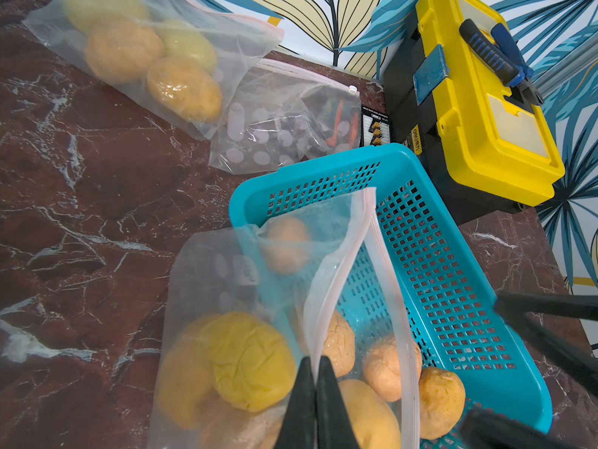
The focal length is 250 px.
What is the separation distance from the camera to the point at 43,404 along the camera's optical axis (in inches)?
9.18

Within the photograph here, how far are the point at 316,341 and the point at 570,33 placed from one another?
836mm

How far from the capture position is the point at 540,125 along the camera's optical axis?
338mm

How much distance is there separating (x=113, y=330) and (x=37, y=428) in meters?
0.080

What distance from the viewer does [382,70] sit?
0.568 meters

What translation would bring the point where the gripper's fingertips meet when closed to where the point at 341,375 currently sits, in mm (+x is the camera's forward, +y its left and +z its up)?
(172, -40, -102)

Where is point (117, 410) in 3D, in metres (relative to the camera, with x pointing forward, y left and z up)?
(0.245, 0.167, -0.162)

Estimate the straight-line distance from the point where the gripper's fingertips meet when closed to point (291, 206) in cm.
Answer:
22.3

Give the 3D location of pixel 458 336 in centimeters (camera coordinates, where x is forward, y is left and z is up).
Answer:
(33.4, -22.3, -14.6)

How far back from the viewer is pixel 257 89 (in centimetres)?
41.9

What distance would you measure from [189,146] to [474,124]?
0.373 metres

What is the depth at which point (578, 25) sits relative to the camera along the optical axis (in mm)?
491

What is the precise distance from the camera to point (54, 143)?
1.009 feet

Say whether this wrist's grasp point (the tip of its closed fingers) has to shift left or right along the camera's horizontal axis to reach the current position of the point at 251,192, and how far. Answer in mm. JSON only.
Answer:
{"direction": "left", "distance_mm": 51}

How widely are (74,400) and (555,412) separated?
661 millimetres

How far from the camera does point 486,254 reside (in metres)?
0.471

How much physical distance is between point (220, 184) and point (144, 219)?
9.8cm

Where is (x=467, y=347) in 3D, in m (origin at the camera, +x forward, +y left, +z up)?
(0.328, -0.230, -0.156)

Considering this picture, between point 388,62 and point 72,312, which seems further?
point 388,62

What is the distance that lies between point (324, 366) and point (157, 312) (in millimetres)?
255

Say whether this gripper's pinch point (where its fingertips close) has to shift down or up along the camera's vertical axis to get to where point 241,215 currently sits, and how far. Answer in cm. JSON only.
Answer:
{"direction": "up", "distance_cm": 5.8}

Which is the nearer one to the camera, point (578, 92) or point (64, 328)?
point (64, 328)

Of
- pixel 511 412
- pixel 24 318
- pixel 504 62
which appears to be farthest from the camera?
pixel 504 62

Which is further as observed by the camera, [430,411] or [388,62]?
[388,62]

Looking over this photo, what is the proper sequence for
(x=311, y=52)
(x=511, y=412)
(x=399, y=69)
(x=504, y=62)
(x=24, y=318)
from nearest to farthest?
(x=24, y=318), (x=511, y=412), (x=504, y=62), (x=399, y=69), (x=311, y=52)

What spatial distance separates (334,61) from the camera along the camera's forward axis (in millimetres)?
542

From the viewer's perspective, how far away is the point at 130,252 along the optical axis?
0.958 ft
